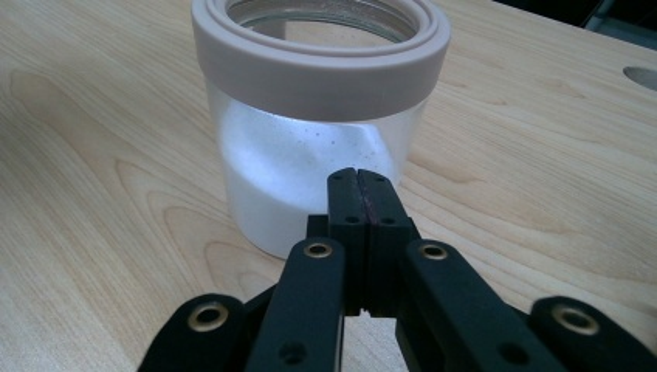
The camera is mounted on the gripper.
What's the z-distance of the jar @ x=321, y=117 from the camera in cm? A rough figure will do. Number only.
9
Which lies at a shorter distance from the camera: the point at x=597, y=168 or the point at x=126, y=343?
point at x=126, y=343
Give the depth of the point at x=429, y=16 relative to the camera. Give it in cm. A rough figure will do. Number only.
11
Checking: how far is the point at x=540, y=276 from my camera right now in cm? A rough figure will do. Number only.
15
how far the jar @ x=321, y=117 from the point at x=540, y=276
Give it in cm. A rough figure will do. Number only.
13
